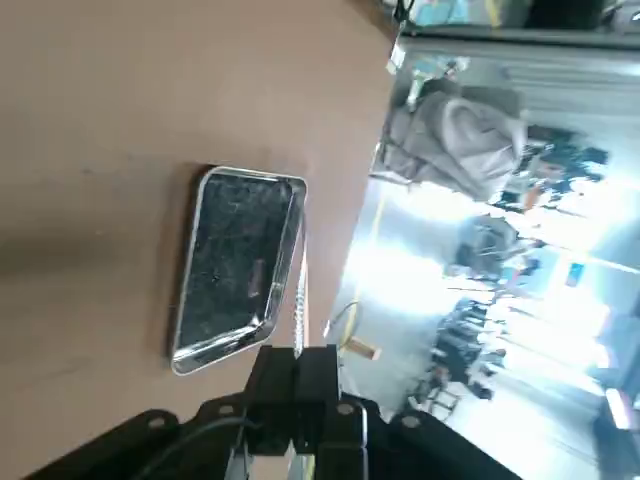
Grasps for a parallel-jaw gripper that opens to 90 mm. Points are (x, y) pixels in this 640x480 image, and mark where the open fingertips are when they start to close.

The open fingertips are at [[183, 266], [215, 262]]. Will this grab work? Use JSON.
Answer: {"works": false, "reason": "too_narrow"}

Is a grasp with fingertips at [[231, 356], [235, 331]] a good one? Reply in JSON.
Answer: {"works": true}

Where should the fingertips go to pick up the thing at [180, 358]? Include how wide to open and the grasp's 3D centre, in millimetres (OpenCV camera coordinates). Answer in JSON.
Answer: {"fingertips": [[157, 277], [194, 276]], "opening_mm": 52, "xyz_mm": [-166, 37, 440]}

